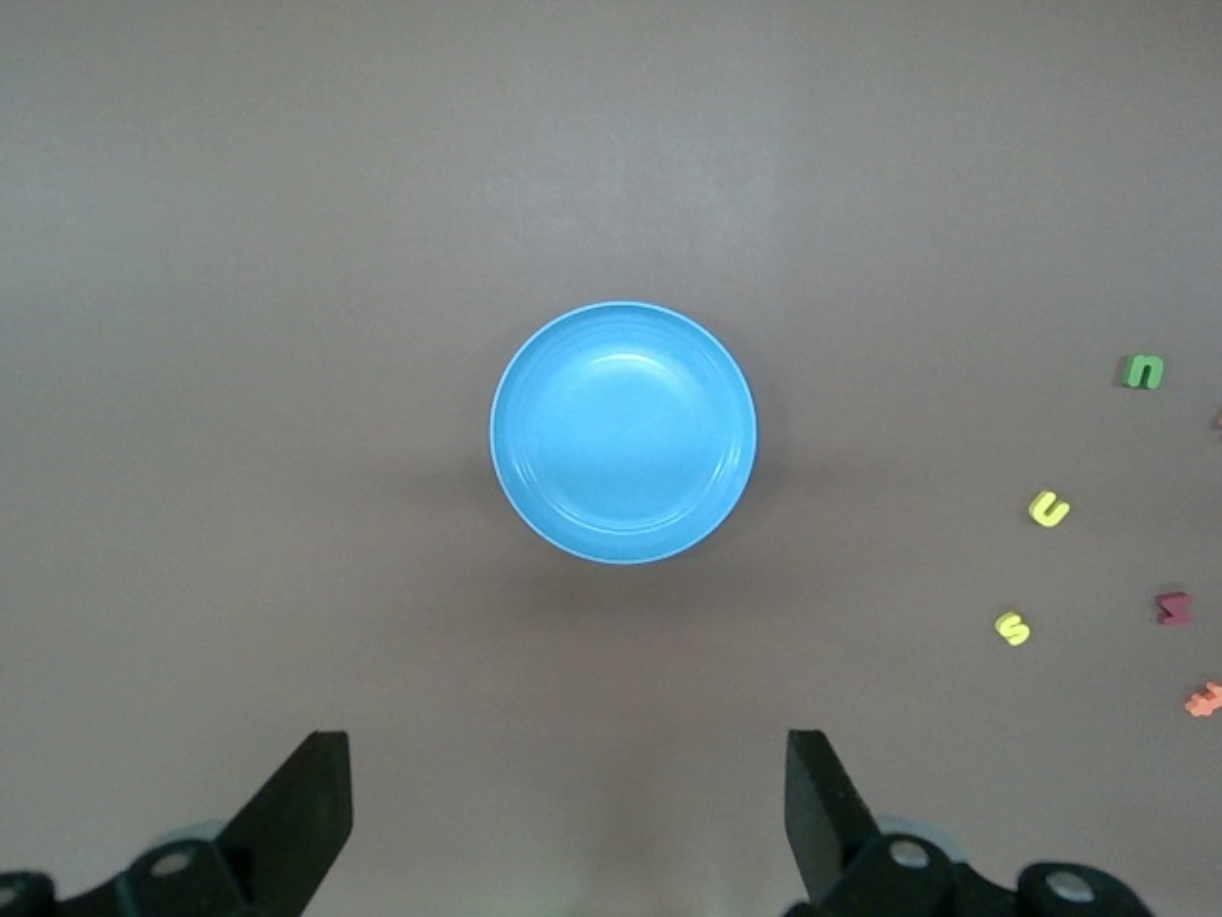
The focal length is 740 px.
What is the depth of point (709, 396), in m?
0.56
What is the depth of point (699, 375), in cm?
55.6
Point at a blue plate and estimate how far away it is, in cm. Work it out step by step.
Position in the image: (621, 405)
Edge pixels: (491, 432), (755, 432)
Size in pixels = 755 − 491 = 264 px
Real size ≈ 19.6 cm
Distance = focal length × real size / size in pixels = 740 × 19.6 / 264 = 54.9 cm
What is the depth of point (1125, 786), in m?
0.62
